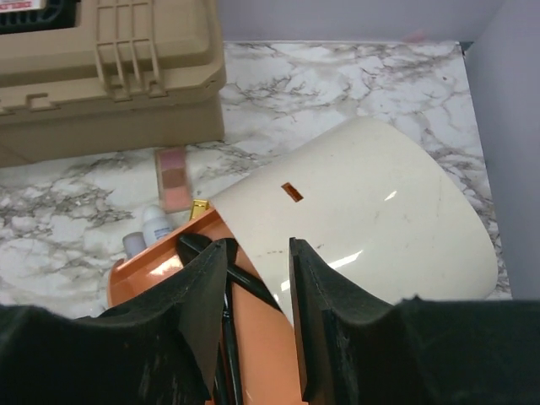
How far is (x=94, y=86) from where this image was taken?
13.57 inches

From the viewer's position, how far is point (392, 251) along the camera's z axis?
0.234 metres

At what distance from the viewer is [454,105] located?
1.845 feet

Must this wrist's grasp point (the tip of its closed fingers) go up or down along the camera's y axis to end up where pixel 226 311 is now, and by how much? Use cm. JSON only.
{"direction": "down", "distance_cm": 7.1}

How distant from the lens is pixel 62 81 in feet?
1.131

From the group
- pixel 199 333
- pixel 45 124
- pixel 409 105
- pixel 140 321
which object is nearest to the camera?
pixel 140 321

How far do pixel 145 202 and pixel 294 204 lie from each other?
0.329 metres

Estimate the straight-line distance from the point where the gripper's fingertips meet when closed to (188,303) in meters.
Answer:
0.067

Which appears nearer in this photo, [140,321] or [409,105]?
[140,321]

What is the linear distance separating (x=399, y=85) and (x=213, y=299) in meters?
0.569

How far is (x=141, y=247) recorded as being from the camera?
459mm

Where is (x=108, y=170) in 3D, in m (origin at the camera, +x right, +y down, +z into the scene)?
(-0.260, -0.055, 0.521)

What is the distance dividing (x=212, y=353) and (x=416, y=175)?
204 mm

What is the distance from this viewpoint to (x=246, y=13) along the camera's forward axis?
54.8 centimetres

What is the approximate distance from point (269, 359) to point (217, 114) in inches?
12.56

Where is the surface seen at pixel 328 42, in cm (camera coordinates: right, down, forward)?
(10.2, -29.6, 59.9)

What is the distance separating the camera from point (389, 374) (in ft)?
0.128

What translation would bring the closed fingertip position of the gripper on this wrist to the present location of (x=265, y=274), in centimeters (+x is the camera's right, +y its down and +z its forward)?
(0.1, 2.9, 7.9)

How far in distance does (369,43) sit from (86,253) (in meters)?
0.593

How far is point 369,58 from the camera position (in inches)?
23.20

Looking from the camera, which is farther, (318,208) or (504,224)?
(504,224)

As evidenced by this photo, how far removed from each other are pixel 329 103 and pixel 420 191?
353 millimetres

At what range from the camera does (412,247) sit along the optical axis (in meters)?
0.236

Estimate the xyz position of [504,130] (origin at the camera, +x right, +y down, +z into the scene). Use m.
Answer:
(0.369, -0.118, 0.519)

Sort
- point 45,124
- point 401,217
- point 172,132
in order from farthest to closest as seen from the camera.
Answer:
point 172,132 → point 45,124 → point 401,217

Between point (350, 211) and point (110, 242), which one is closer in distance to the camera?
point (350, 211)

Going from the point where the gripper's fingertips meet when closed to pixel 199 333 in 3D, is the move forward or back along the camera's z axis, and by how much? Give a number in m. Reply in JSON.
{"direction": "back", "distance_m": 0.054}
